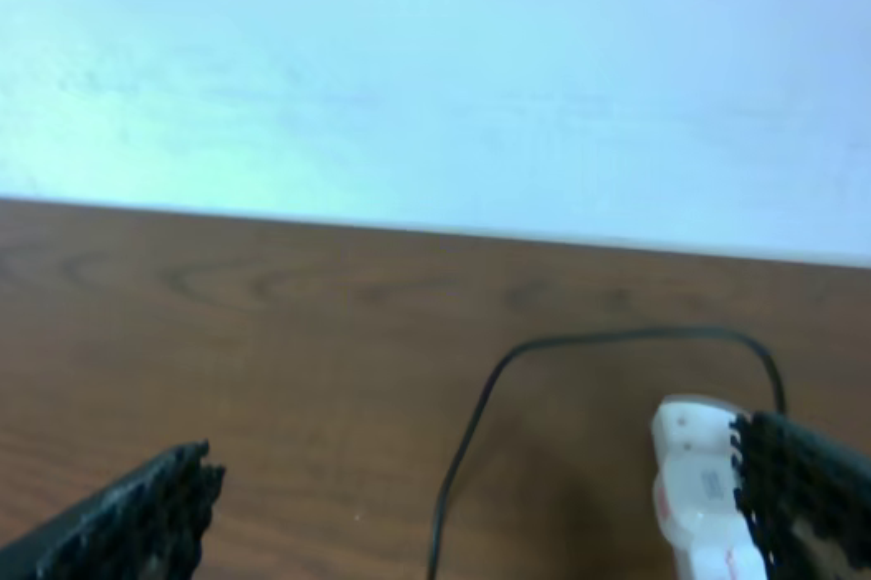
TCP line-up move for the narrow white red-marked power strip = 0.134m to the right, then 0.170m down
